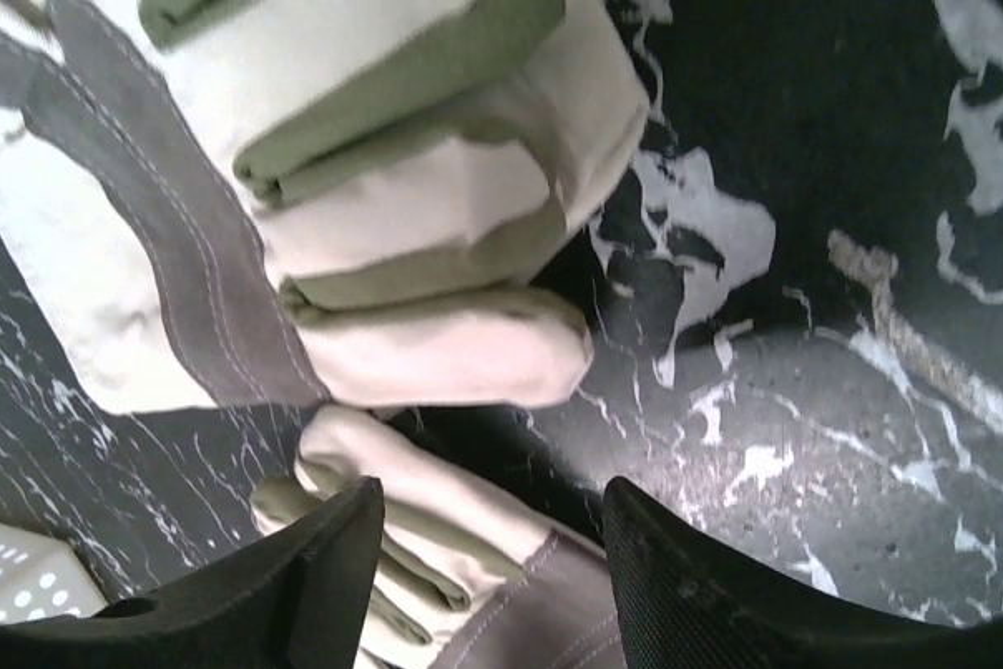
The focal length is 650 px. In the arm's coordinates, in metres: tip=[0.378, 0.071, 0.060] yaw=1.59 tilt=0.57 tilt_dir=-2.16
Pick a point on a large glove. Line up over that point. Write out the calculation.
Large glove: pixel (268, 200)
Spot straight below the gripper: (569, 403)
Offset right in the picture ≈ -0.074 m
Offset up in the picture ≈ 0.053 m
Picture right, in the arm's axes = (cos(yaw), sin(yaw)) = (cos(1.59), sin(1.59)) = (-0.019, 1.000)
Picture up, in the arm's axes = (-sin(yaw), cos(yaw)) = (-1.000, -0.019)
Move = offset right * picture right + offset up * picture up = -0.074 * (-0.019, 1.000) + 0.053 * (-1.000, -0.019) = (-0.052, -0.075) m
New position = tip + move = (0.378, 0.071) + (-0.052, -0.075) = (0.326, -0.004) m
Length of the move = sqrt((-0.052)^2 + (-0.075)^2) = 0.091 m
Lined up to begin with (within 0.02 m)? 0.091 >= 0.02, so no
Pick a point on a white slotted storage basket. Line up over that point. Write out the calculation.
White slotted storage basket: pixel (29, 576)
Spot straight below the gripper: (569, 403)
Offset right in the picture ≈ -0.325 m
Offset up in the picture ≈ -0.199 m
Picture right, in the arm's axes = (cos(yaw), sin(yaw)) = (cos(1.59), sin(1.59)) = (-0.019, 1.000)
Picture up, in the arm's axes = (-sin(yaw), cos(yaw)) = (-1.000, -0.019)
Move = offset right * picture right + offset up * picture up = -0.325 * (-0.019, 1.000) + (-0.199) * (-1.000, -0.019) = (0.205, -0.321) m
New position = tip + move = (0.378, 0.071) + (0.205, -0.321) = (0.583, -0.250) m
Length of the move = sqrt(0.205^2 + (-0.321)^2) = 0.381 m
Lined up to begin with (within 0.02 m)? 0.381 >= 0.02, so no
